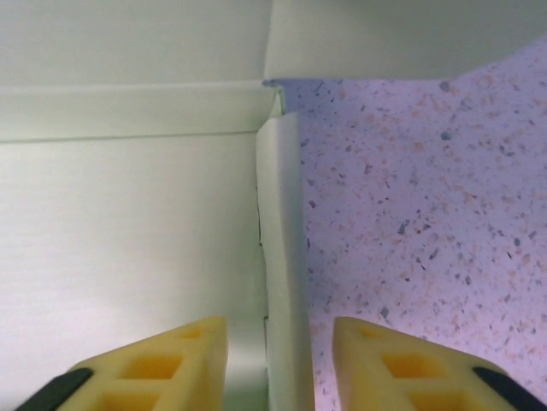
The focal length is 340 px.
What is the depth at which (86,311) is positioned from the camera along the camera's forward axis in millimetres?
108

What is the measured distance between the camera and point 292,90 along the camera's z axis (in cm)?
11.2

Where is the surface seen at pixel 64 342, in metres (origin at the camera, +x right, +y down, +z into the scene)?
(-0.069, 0.043, 0.108)

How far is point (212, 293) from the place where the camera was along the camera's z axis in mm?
114

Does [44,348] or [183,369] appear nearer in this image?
[183,369]

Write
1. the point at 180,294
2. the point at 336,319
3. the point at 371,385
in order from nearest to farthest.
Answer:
the point at 371,385 < the point at 336,319 < the point at 180,294

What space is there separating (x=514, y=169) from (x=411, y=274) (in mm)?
56

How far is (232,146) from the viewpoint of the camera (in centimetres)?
11.0

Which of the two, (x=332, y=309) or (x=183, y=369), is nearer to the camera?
(x=183, y=369)

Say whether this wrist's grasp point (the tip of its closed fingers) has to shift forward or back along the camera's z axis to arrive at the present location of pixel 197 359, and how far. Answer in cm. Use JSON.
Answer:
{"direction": "back", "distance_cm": 2.5}

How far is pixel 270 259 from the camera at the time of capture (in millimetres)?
95

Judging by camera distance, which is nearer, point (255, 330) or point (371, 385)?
point (371, 385)

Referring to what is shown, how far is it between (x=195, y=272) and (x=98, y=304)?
1.29 inches

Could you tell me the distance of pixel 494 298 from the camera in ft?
0.422

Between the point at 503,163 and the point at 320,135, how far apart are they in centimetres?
7.1

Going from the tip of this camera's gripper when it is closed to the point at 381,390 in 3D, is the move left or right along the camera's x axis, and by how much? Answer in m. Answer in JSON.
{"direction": "right", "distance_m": 0.017}

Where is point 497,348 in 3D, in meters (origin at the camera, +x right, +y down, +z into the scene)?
(0.088, 0.055, 0.131)

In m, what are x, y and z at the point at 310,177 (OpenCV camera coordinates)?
(0.012, -0.011, 0.115)

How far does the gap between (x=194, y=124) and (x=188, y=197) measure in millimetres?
25

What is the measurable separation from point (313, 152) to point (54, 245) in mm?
89

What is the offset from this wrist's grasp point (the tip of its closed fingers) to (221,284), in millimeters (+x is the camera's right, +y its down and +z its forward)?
(-19, -9, 21)

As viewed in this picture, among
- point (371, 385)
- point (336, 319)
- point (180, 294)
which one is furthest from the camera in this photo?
point (180, 294)

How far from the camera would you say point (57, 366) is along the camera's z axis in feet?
0.356

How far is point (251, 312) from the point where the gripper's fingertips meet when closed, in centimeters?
2.5

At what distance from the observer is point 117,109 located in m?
0.081

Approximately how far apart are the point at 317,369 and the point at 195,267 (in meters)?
0.058

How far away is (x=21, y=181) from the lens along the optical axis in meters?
0.102
